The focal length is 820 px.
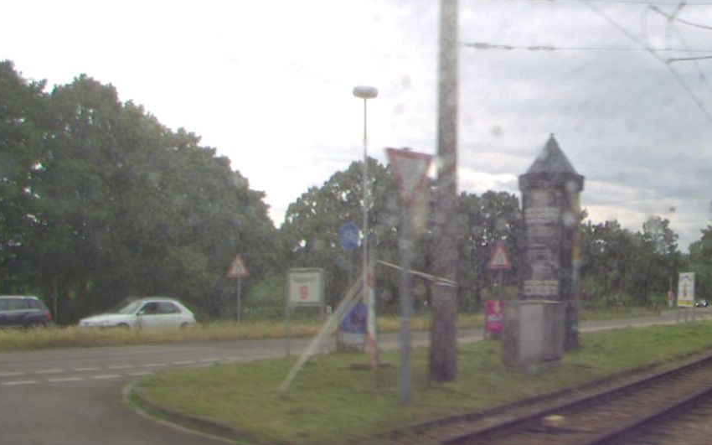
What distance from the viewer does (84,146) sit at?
49857mm

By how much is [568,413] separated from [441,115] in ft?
16.8

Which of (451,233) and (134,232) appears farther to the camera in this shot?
(134,232)

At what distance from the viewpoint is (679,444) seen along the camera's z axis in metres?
8.98

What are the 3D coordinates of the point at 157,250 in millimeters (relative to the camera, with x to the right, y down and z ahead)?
(-11495, 1706, 52118)

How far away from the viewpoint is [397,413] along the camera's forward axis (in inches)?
398

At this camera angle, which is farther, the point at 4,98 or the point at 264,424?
the point at 4,98

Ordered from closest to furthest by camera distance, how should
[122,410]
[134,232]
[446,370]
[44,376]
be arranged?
1. [122,410]
2. [446,370]
3. [44,376]
4. [134,232]

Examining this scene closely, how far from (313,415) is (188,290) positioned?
53524 millimetres

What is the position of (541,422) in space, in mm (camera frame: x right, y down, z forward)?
(2498, 2592, 10740)

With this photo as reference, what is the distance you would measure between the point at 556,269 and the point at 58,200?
34.3 meters

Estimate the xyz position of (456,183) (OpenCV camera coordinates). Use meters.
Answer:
(1.68, -0.62, 13.57)

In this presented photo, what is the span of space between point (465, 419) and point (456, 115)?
17.1ft

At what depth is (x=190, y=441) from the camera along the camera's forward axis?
871cm

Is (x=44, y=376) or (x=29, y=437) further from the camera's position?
(x=44, y=376)

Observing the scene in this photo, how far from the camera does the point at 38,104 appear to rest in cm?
4868

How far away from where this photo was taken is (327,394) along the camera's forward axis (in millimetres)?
11501

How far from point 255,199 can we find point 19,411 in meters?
46.4

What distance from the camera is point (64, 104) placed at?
50.9 m

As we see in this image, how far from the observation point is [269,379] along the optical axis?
523 inches

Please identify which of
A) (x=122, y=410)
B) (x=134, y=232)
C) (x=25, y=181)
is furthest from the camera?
(x=134, y=232)

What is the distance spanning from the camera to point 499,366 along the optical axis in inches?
610

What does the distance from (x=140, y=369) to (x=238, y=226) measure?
38.7 meters
